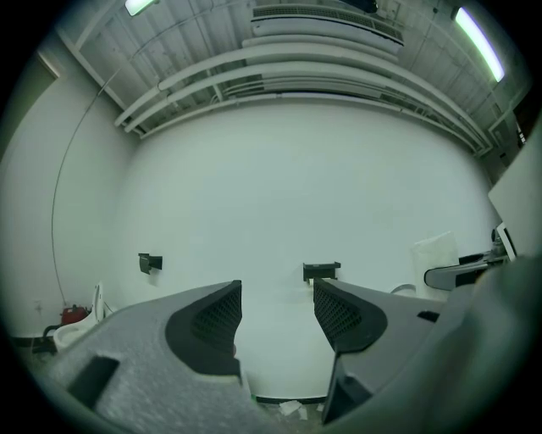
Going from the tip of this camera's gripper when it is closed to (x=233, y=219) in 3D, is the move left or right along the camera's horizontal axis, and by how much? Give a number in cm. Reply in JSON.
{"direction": "left", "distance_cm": 24.5}

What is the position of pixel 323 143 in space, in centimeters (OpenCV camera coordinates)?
(36.2, -53.0, 82.0)

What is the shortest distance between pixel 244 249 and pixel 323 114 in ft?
4.145

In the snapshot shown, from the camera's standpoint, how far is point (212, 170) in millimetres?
853

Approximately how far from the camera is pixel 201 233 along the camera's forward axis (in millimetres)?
743

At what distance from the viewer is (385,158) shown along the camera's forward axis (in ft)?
2.459

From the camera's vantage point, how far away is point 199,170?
870 mm

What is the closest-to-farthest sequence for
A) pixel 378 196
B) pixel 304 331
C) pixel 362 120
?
pixel 304 331 → pixel 378 196 → pixel 362 120

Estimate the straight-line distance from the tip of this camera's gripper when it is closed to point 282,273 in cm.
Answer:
58.6

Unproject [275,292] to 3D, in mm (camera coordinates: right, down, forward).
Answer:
(14, 403, 617)

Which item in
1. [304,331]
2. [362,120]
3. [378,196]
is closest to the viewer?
[304,331]

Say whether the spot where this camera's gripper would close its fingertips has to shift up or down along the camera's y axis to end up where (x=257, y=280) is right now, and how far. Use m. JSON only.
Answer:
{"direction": "down", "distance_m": 0.288}

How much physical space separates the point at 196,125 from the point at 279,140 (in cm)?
92.6

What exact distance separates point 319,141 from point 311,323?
1.158 m

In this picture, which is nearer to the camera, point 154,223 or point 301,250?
point 301,250

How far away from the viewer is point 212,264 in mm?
688

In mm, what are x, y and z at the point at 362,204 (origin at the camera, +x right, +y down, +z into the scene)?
(544, -73, 682)

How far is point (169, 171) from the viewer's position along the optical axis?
92.0 centimetres

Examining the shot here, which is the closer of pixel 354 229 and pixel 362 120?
pixel 354 229

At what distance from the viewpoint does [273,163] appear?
0.811 meters

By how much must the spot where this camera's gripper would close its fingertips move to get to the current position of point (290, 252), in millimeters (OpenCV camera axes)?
(87, 135, 552)

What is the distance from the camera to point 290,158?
2.649 ft

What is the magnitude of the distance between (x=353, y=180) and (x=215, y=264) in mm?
996

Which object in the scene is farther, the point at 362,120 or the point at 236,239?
the point at 362,120

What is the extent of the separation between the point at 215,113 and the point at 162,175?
2.718 ft

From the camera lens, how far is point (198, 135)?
0.992m

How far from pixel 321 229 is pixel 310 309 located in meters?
0.440
